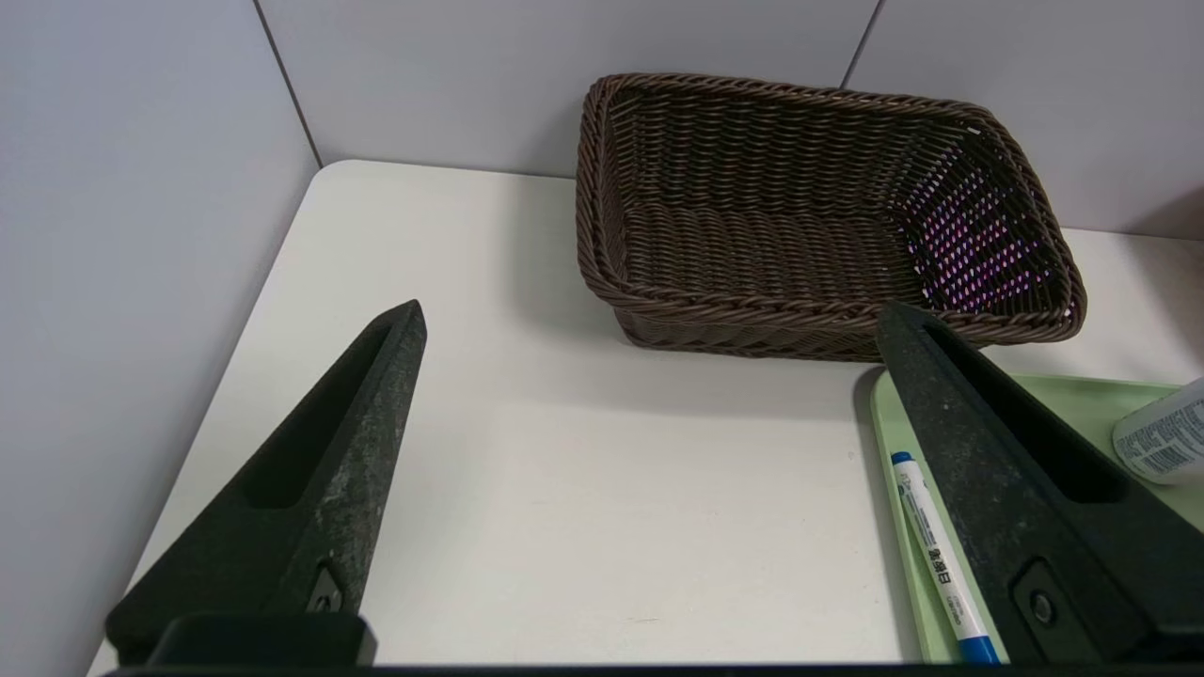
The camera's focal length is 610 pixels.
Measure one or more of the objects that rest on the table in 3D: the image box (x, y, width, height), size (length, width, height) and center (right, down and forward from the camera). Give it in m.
brown wicker basket: [577, 74, 508, 287]; [0.294, 0.194, 0.107]; [0.130, -0.063, 0.417] m

